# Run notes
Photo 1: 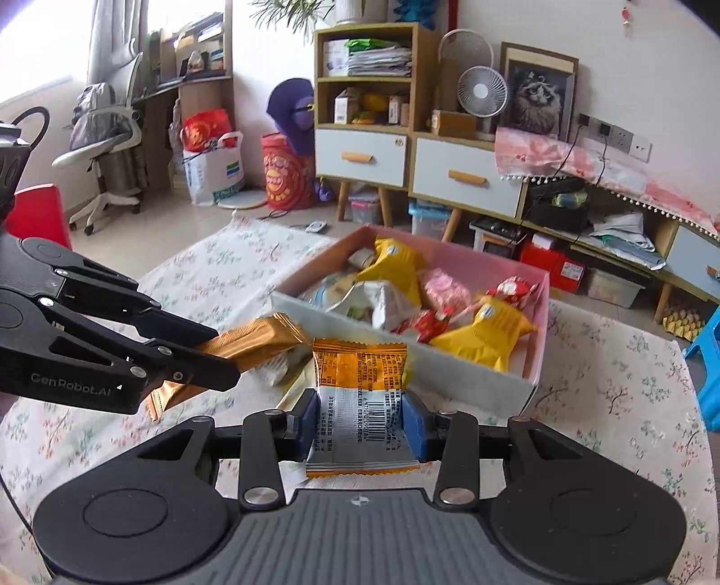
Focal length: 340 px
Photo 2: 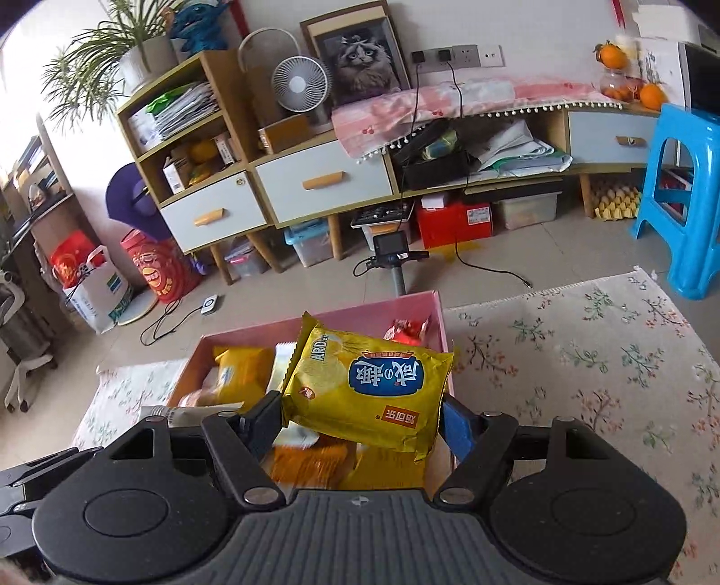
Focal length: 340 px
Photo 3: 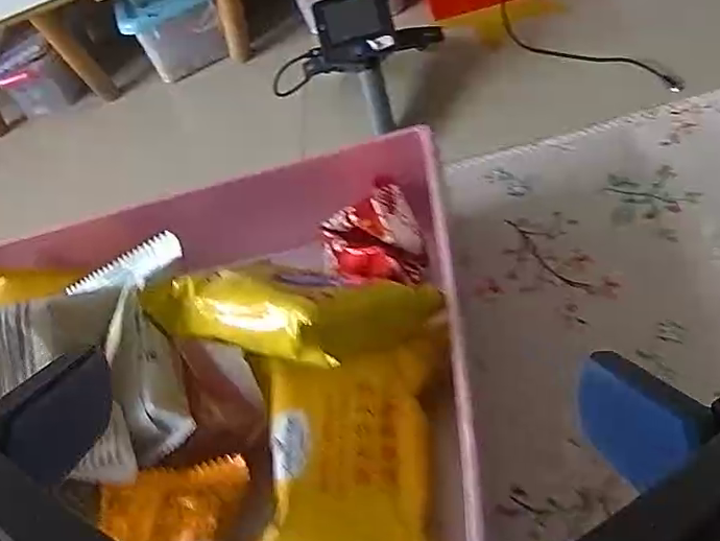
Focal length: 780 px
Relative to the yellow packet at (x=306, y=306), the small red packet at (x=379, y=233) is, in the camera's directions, 0.9 inches to the right, 0.7 inches up and 2.3 inches forward.
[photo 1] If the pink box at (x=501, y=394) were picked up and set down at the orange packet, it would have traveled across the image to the left.
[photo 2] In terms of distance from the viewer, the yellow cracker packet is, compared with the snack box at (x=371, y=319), closer.
